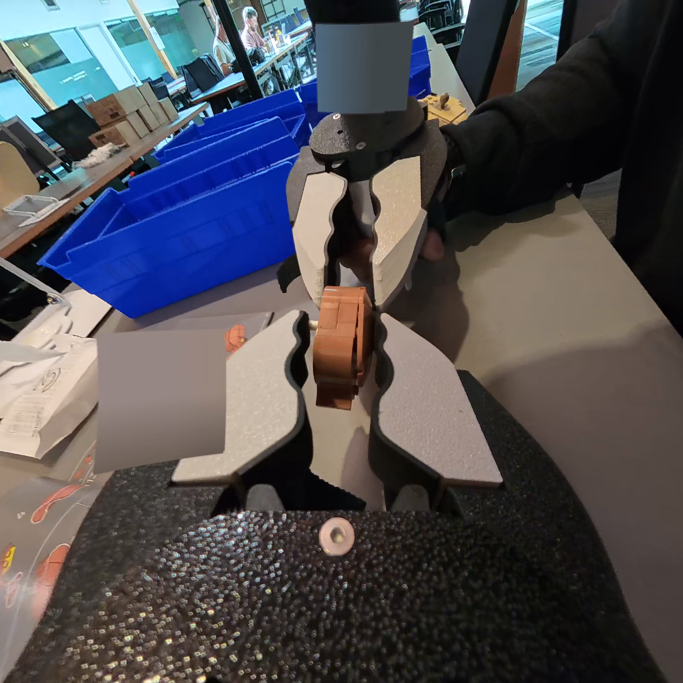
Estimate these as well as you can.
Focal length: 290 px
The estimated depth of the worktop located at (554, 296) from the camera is 0.218 m.
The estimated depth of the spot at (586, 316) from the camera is 0.200 m.
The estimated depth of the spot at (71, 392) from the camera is 0.268 m.
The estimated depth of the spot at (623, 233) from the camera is 0.236 m.
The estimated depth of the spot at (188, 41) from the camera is 4.914 m.
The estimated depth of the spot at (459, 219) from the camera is 0.311 m.
